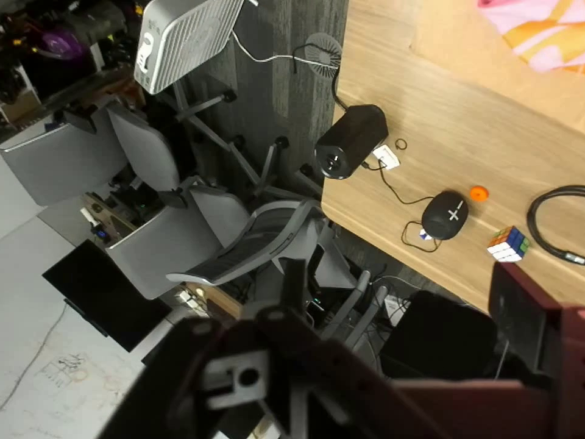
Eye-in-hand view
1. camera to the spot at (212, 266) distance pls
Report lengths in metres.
1.9
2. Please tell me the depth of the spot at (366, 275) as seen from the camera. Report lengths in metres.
3.0
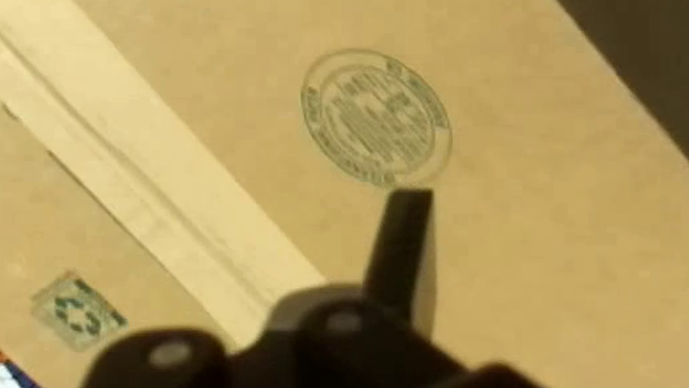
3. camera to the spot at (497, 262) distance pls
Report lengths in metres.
0.3
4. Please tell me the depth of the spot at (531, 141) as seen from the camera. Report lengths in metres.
0.3
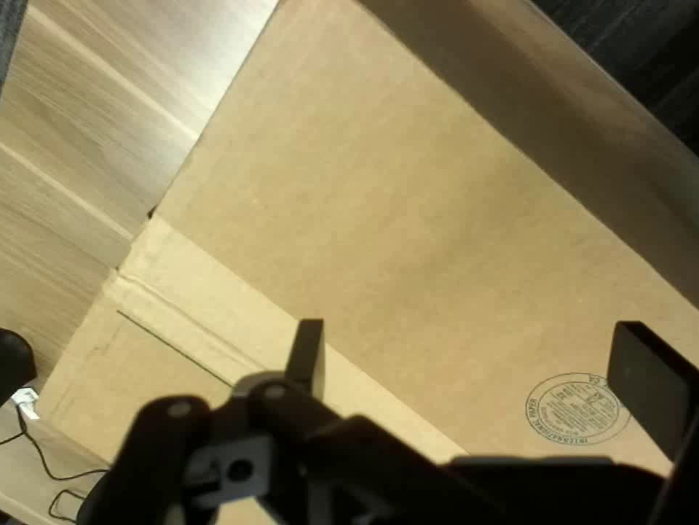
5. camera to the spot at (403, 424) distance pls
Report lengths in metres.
0.3
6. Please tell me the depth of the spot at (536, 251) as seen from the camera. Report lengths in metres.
0.2
